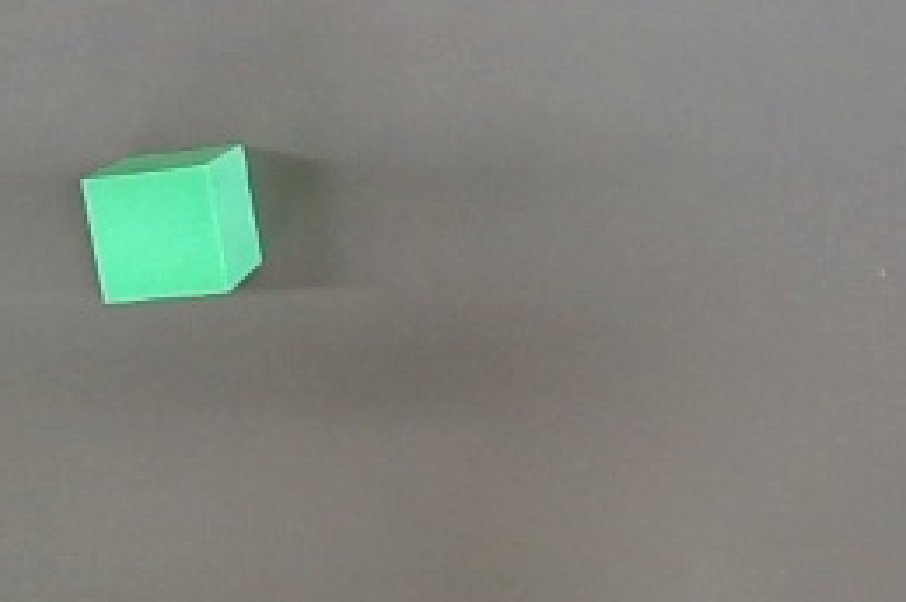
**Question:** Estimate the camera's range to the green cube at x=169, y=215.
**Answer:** 61.9 cm.

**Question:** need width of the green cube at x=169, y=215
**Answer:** 7.5 cm.

